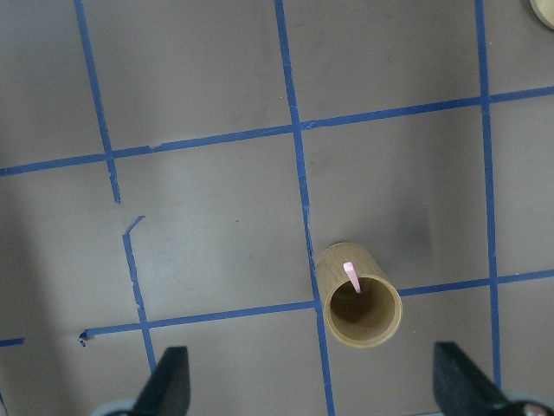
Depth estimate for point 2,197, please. Point 2,197 sits about 53 cm away.
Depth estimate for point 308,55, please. Point 308,55 sits about 49 cm away.
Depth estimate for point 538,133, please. Point 538,133 sits about 50 cm away.
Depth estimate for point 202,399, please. Point 202,399 sits about 58 cm away.
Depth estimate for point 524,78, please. Point 524,78 sits about 49 cm away.
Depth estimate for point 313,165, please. Point 313,165 sits about 52 cm away.
